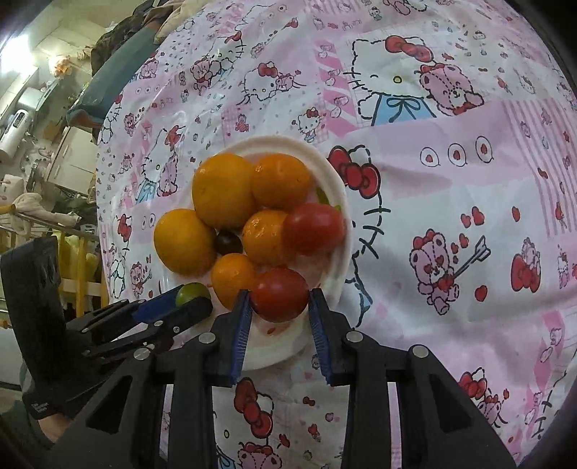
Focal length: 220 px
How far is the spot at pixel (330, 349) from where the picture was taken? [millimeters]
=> About 75 millimeters
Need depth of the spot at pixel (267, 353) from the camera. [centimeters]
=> About 13 centimeters
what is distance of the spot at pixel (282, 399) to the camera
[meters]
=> About 0.14 meters
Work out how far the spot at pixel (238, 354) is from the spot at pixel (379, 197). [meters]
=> About 0.12 meters
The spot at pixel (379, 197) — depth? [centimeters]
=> About 13 centimeters
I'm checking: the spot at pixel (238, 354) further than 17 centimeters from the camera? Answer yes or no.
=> No
